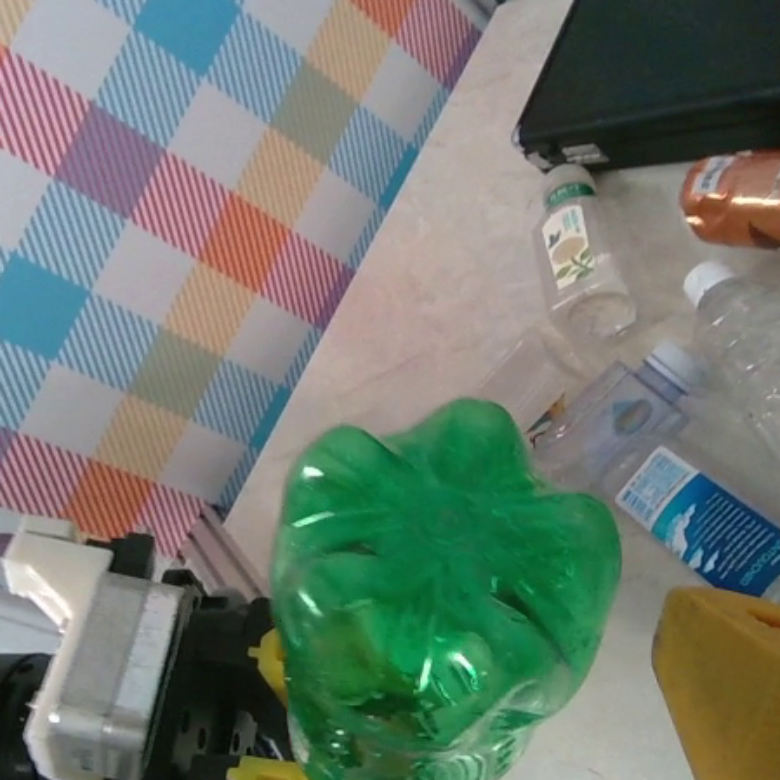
Starting your eye at the blue label at column 739, row 553 in the image and moving it to the green bottle at column 445, row 584, does your gaze move left or right?
1. left
2. right
1. left
Hauling the blue label at column 739, row 553 over to the green bottle at column 445, row 584, which side of the blue label at column 739, row 553 is the trailing side, right or left?
1. right
2. left
1. right
To push the black case at column 688, row 58 off the nearer of the photo's left and right edges, which side of it do I poke, left or right?
1. left
2. right
1. left
Sorting objects by depth in ascending order, with depth measured from the camera, which comes last, the green bottle at column 445, row 584 or the blue label at column 739, row 553?
1. the green bottle
2. the blue label
2. the blue label
